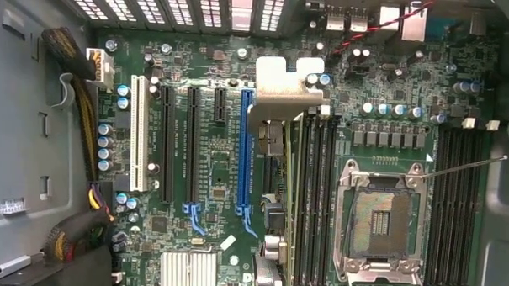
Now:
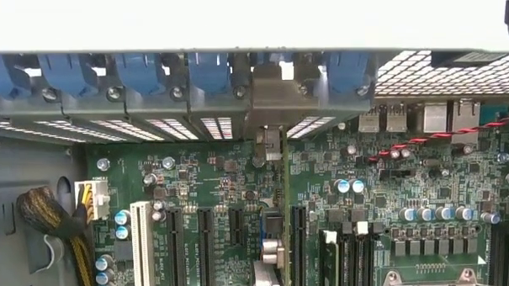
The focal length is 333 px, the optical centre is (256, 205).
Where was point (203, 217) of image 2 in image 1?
[192, 93]
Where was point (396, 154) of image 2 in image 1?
[358, 52]
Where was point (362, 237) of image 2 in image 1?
[325, 124]
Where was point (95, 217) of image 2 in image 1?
[102, 80]
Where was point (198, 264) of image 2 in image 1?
[185, 139]
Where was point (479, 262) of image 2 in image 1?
[427, 159]
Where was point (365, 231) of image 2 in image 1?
[327, 113]
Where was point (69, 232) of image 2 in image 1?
[81, 68]
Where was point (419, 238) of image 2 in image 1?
[376, 131]
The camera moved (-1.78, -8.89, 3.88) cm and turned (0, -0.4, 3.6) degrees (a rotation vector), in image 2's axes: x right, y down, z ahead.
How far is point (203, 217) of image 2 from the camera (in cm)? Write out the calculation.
In image 1: (192, 93)
Lens distortion: small
With the camera's turn undone = (192, 93) rotated by (0, 0.4, -3.6) degrees = (188, 97)
Parallax in y = 97 − 217 = -120 px
Pixels from centre = 97 − 205 = -108 px
Depth = (focal length × move down − pixels from centre × move ahead) ÷ parallax = (333 × (-8.89) − (-108) × 3.88) ÷ (-120) = (-2960.37 − (-419.04)) ÷ (-120) = -2541.33 ÷ (-120) = 21.2 cm
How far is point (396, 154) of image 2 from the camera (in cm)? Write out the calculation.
In image 1: (358, 52)
Lens distortion: small
With the camera's turn undone = (358, 52) rotated by (0, 0.4, -3.6) degrees = (351, 45)
Parallax in y = 45 − 154 = -109 px
Pixels from centre = 45 − 205 = -160 px
Depth = (focal length × move down − pixels from centre × move ahead) ÷ parallax = (333 × (-8.89) − (-160) × 3.88) ÷ (-109) = (-2960.37 − (-620.8)) ÷ (-109) = -2339.57 ÷ (-109) = 21.5 cm
